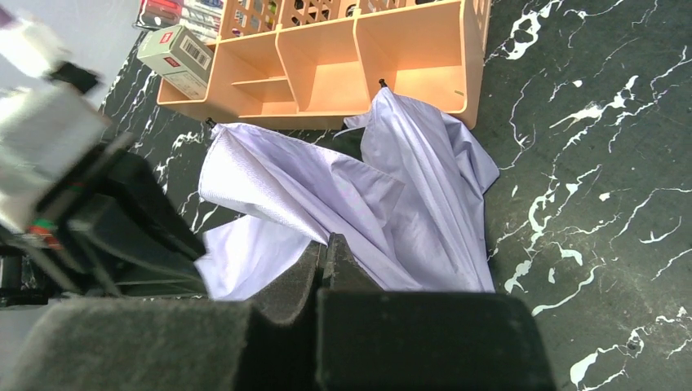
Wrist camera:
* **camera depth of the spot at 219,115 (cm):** 40
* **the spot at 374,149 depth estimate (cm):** 25
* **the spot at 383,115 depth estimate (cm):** 24
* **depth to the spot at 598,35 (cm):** 27
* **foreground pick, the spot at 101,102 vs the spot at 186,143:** spot at 186,143
